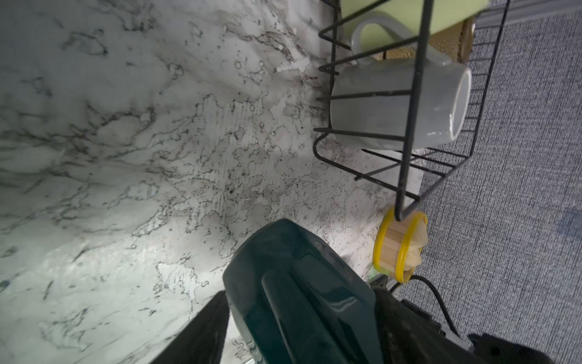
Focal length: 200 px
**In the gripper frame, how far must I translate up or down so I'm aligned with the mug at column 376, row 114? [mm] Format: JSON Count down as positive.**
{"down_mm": -61}

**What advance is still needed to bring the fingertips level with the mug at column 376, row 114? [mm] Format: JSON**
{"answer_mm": 124}

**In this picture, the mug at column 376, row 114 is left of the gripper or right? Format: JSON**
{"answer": "right"}

